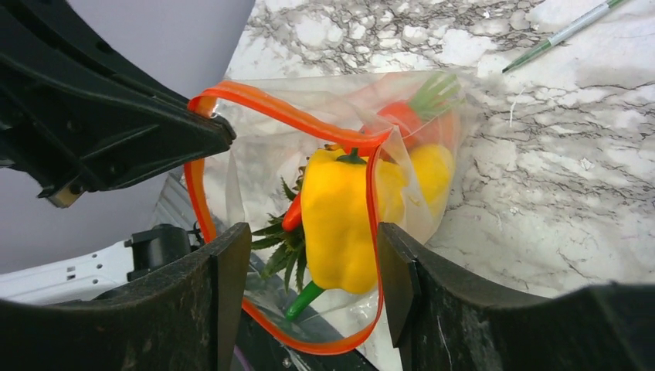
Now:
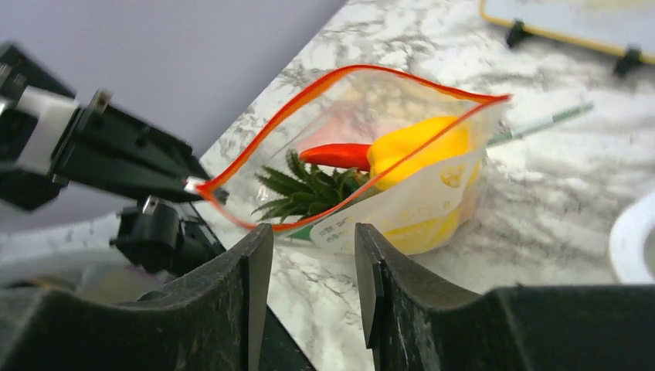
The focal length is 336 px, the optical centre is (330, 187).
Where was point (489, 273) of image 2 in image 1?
[549, 234]
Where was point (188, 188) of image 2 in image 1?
moved
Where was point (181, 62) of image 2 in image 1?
[132, 50]
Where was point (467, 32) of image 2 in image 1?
out of view
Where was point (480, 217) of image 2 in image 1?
[525, 164]
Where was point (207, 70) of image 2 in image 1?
[164, 49]
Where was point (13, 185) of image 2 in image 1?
moved
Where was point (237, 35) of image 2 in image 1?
out of view
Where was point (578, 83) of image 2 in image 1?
out of view
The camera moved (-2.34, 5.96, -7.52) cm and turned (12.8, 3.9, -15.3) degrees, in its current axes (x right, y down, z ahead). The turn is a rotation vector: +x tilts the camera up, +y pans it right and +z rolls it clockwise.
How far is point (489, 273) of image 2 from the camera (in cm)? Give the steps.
In image 1: (549, 234)
Lens distortion: small
With the camera's turn undone = (549, 234) rotated by (-12.8, -3.9, 15.3) degrees = (502, 367)
Disparity in y = 367 - 273 = 94 px
Pixels from centre = 367 - 187 = 180 px
Depth = (focal length * move down - pixels from centre * move ahead) / disparity = (336 * 5.96 - 180 * (-7.52)) / 94 = (2002.56 - (-1353.6)) / 94 = 3356.16 / 94 = 35.7 cm
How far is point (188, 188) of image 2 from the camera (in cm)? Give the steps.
In image 1: it moved, so can't triangulate
Depth ~ 27.4 cm
